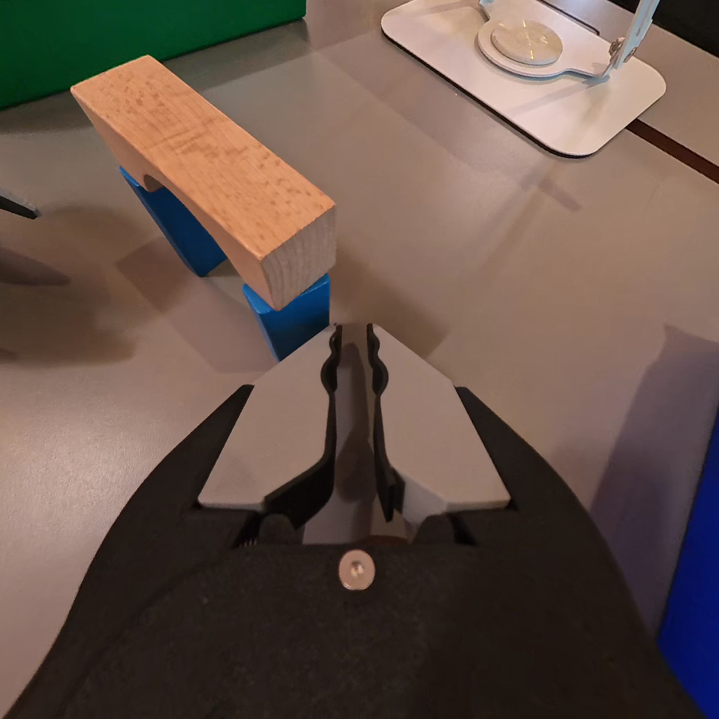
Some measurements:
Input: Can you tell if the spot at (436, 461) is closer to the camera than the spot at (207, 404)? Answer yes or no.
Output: Yes
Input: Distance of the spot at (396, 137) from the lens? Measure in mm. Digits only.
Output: 231
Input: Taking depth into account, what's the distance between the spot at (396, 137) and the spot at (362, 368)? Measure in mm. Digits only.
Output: 184
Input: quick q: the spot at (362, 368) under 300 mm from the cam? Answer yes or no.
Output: Yes
